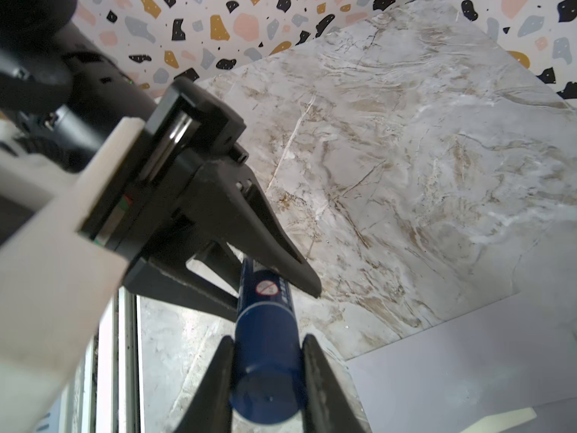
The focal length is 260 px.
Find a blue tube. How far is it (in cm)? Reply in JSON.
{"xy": [267, 392], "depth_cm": 7.9}
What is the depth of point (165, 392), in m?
0.315
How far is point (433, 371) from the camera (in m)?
0.281
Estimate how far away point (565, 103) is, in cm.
39.6
